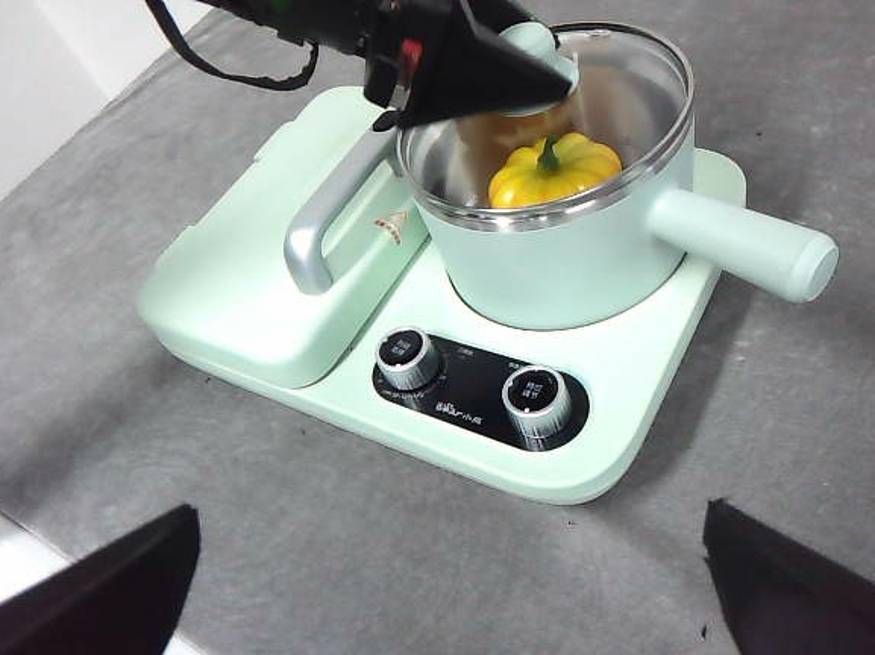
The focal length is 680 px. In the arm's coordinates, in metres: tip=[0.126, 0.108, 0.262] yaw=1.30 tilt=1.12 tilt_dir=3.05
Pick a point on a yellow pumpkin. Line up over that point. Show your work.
Yellow pumpkin: at (555, 170)
Spot straight below the gripper: below the image
Offset right in the image: about 0.017 m
Offset up in the image: about 0.281 m
Image right, in the arm's axes = (cos(yaw), sin(yaw)) = (cos(1.30), sin(1.30)) = (0.267, 0.964)
Image up, in the arm's axes = (-sin(yaw), cos(yaw)) = (-0.964, 0.267)
Move = offset right * image right + offset up * image up = 0.017 * (0.267, 0.964) + 0.281 * (-0.964, 0.267) = (-0.266, 0.091) m
Target = tip + move = (0.126, 0.108) + (-0.266, 0.091) = (-0.140, 0.199) m
Length of the move = sqrt((-0.266)^2 + 0.091^2) = 0.281 m
Lined up already (within 0.02 m)? 0.281 >= 0.02, so no
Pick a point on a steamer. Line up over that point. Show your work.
Steamer: at (560, 273)
Spot straight below the gripper: below the image
Offset right in the image: about 0.010 m
Offset up in the image: about 0.206 m
Image right, in the arm's axes = (cos(yaw), sin(yaw)) = (cos(1.30), sin(1.30)) = (0.267, 0.964)
Image up, in the arm's axes = (-sin(yaw), cos(yaw)) = (-0.964, 0.267)
Move = offset right * image right + offset up * image up = 0.010 * (0.267, 0.964) + 0.206 * (-0.964, 0.267) = (-0.196, 0.065) m
Target = tip + move = (0.126, 0.108) + (-0.196, 0.065) = (-0.070, 0.173) m
Length of the move = sqrt((-0.196)^2 + 0.065^2) = 0.206 m
Lined up already (within 0.02 m)? 0.206 >= 0.02, so no
